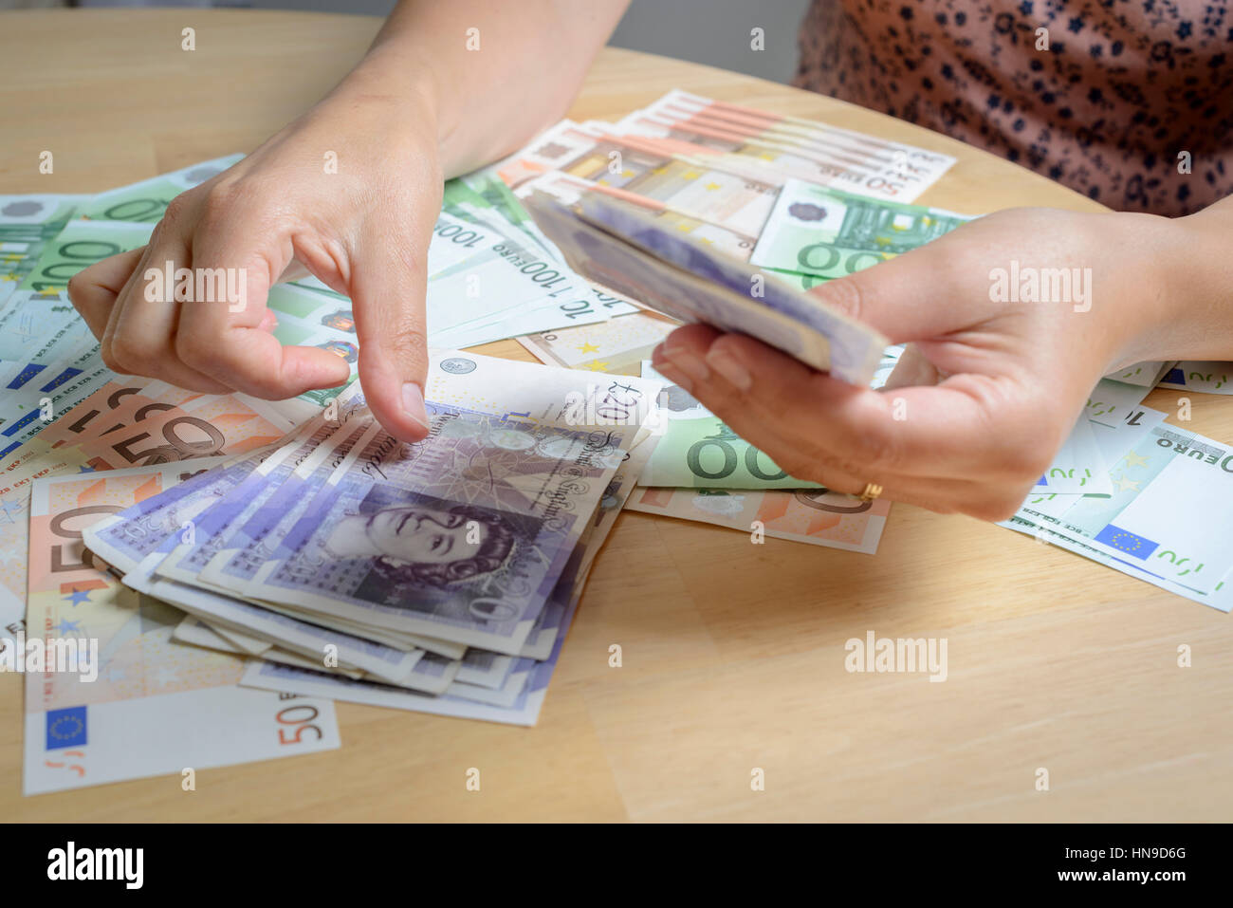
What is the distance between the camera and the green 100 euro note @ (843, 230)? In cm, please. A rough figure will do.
roughly 54 centimeters

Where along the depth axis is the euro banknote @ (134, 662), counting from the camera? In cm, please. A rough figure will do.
roughly 36 centimeters

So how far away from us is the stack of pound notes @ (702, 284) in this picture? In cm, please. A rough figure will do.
roughly 33 centimeters

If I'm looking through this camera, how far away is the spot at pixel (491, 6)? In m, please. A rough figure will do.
roughly 0.55 meters

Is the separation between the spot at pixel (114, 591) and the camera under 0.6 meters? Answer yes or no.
yes

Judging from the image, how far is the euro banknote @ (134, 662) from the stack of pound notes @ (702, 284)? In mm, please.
roughly 167 millimeters

